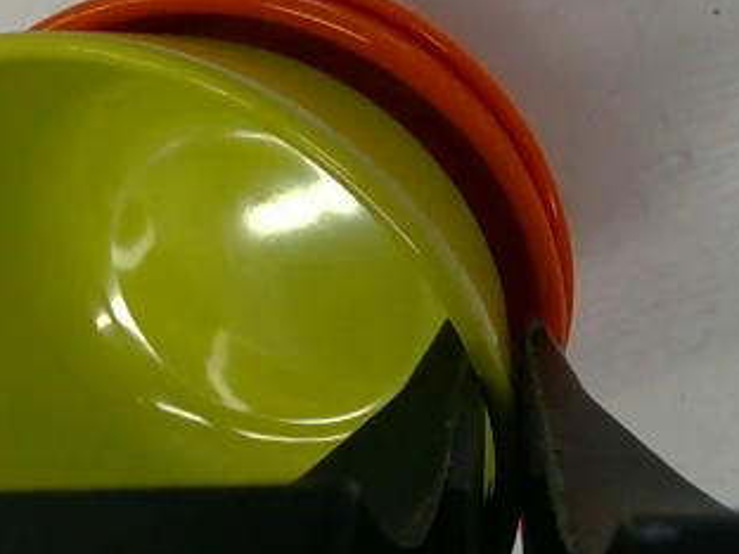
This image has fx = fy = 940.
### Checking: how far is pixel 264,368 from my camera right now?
~185 millimeters.

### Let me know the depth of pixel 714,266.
~206 millimeters.

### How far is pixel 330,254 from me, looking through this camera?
~173 millimeters.

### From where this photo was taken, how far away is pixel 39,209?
~174 millimeters.

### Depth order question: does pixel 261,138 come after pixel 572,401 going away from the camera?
Yes.

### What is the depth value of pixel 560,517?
~75 millimeters.

